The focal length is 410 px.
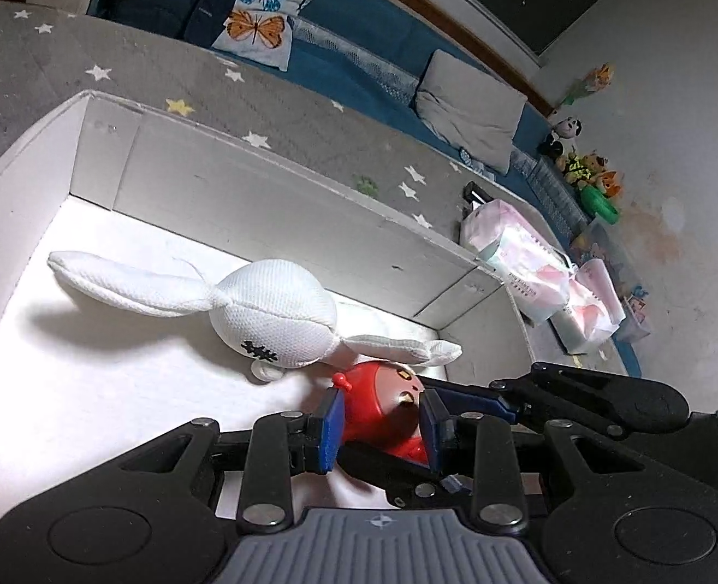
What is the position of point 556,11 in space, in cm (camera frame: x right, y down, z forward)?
(138.1, -204.2, 214.7)

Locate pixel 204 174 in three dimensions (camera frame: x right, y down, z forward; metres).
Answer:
(-0.078, -0.059, 0.187)

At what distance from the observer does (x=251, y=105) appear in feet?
1.136

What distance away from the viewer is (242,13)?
1.064 m

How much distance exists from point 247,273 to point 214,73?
0.286 m

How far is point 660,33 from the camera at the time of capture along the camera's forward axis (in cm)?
163.8

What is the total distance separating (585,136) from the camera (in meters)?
2.122

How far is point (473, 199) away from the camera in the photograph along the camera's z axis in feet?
1.648

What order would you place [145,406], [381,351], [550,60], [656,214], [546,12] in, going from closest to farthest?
[145,406]
[381,351]
[656,214]
[546,12]
[550,60]

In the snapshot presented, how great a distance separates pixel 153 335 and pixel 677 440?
23.7 centimetres

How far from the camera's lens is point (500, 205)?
40.0 cm

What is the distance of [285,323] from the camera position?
17.1cm

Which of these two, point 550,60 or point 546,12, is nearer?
point 546,12

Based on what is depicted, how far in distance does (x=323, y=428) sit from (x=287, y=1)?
150.9cm

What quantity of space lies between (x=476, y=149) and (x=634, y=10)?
5.954 ft

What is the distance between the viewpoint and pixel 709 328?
1410mm

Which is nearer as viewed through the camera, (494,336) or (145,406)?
(145,406)

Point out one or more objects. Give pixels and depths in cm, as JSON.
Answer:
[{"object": "grey star-patterned mat", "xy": [291, 107], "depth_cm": 38.9}, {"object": "white box", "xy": [270, 190], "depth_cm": 20.0}, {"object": "white plush rabbit", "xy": [270, 314], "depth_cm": 16.8}]
